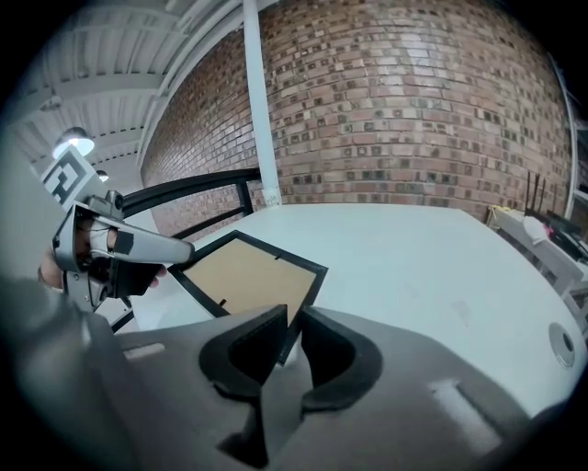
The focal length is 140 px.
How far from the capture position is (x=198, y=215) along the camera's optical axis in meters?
1.578

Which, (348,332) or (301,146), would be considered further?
(301,146)

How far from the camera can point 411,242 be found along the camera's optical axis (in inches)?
8.62

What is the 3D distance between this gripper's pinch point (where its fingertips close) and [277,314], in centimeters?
2.0

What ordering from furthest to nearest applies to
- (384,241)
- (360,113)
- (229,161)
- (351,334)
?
(229,161) > (360,113) > (384,241) > (351,334)

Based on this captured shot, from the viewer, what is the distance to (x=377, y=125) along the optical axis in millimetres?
505

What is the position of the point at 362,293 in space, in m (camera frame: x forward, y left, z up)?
(0.148, -0.080, -0.068)

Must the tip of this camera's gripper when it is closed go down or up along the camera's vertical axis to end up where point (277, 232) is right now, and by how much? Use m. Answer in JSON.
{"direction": "up", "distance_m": 0.063}

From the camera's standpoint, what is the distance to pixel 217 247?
6.24 inches

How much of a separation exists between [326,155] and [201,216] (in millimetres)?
1615

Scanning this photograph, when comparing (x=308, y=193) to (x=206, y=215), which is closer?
(x=308, y=193)

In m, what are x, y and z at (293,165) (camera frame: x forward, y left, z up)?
(0.791, 0.006, 0.433)

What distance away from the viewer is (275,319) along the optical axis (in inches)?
3.21

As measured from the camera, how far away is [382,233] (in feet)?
0.877

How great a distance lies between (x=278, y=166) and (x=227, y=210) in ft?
2.356

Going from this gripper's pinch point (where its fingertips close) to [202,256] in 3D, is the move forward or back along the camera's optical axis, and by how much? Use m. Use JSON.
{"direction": "forward", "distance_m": 0.043}

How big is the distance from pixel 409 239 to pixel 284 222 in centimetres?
31.8

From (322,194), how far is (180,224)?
8.277 ft

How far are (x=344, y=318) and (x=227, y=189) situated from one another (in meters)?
1.329

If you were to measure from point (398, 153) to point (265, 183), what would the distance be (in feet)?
2.306

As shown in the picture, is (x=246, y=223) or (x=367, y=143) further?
(x=367, y=143)

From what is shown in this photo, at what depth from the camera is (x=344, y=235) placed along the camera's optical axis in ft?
0.929

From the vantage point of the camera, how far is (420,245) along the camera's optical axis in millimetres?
205

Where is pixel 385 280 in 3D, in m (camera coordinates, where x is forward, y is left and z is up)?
(0.158, -0.118, -0.057)

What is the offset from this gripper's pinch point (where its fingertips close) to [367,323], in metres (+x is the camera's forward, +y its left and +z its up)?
(-0.036, -0.051, 0.000)

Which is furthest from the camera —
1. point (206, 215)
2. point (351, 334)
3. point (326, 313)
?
point (206, 215)

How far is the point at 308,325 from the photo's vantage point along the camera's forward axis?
0.284ft
